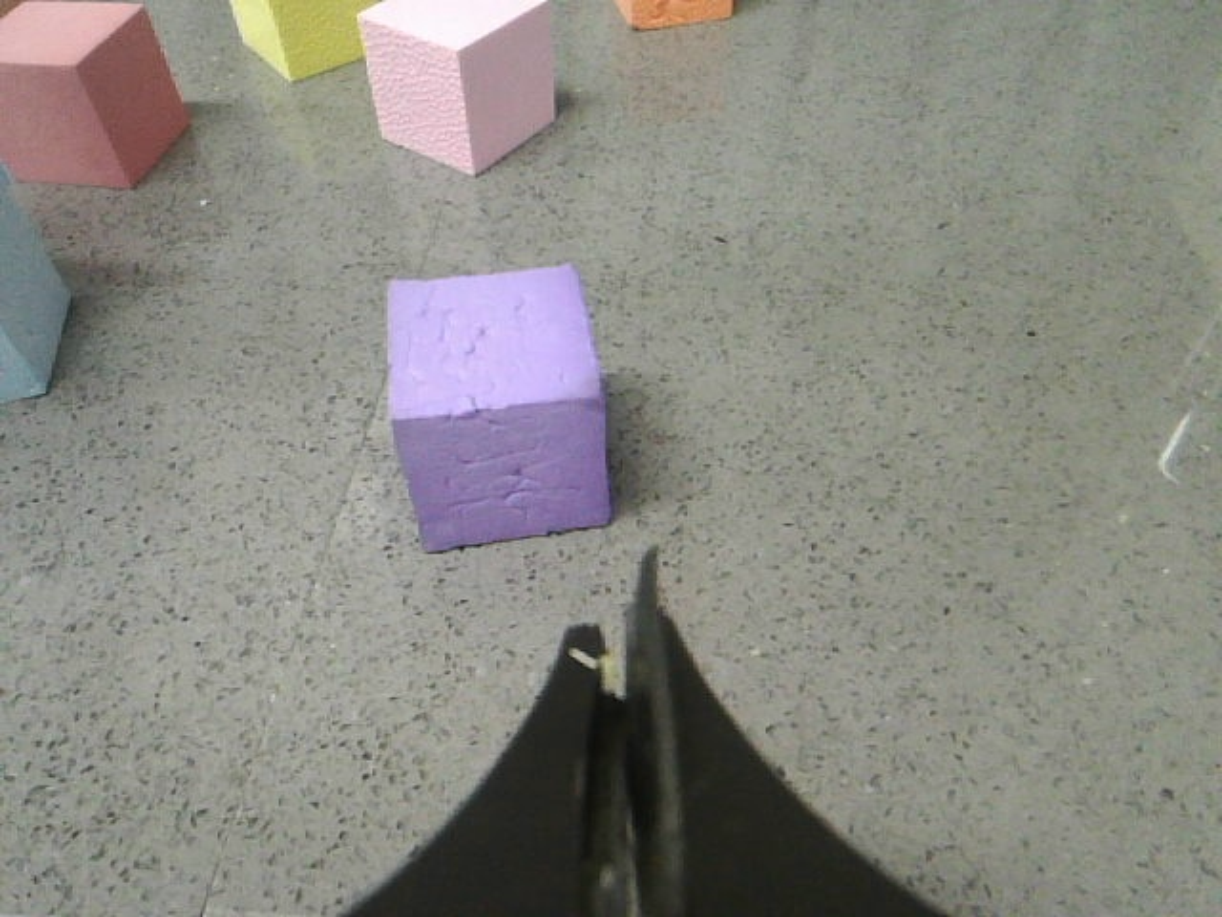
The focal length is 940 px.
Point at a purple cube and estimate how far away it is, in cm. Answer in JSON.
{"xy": [499, 409], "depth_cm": 25.4}
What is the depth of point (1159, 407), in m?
0.325
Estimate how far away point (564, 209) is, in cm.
41.7
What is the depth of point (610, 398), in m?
0.336
